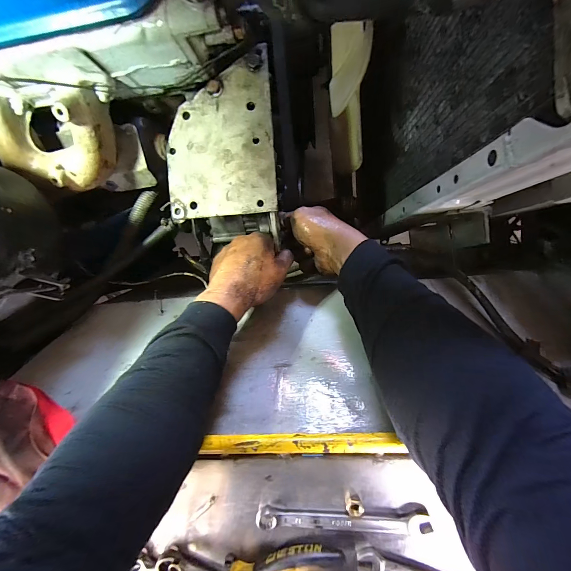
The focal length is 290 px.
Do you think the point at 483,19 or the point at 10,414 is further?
the point at 10,414

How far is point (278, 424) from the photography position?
29.4 centimetres

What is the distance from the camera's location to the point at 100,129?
363 millimetres

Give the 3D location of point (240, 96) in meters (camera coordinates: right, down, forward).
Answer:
(-0.056, -0.236, 0.357)

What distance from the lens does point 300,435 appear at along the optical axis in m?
0.27

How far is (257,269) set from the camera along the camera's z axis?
334 millimetres

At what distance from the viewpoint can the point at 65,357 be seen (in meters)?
0.40

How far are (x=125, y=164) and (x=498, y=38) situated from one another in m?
0.45

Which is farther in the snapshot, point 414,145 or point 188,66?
point 414,145

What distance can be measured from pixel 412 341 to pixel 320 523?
0.19m

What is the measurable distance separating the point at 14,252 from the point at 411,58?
1.787ft

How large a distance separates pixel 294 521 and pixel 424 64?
0.53 meters

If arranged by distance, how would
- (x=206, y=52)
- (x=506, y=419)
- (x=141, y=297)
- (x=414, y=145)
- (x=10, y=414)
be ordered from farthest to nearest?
1. (x=141, y=297)
2. (x=414, y=145)
3. (x=206, y=52)
4. (x=10, y=414)
5. (x=506, y=419)

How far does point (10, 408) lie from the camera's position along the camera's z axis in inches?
11.28

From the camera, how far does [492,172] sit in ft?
0.77

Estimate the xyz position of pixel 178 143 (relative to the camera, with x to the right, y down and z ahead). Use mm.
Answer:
(-140, -184, 372)

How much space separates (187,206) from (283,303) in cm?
18.6

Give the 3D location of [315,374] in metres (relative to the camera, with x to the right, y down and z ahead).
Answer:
(0.035, 0.102, 0.329)

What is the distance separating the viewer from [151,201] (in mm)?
476

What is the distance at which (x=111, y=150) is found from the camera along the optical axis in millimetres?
385

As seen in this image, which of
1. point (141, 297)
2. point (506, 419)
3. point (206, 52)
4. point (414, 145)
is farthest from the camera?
point (141, 297)

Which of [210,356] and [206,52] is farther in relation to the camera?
[206,52]

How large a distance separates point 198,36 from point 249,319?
0.33 m
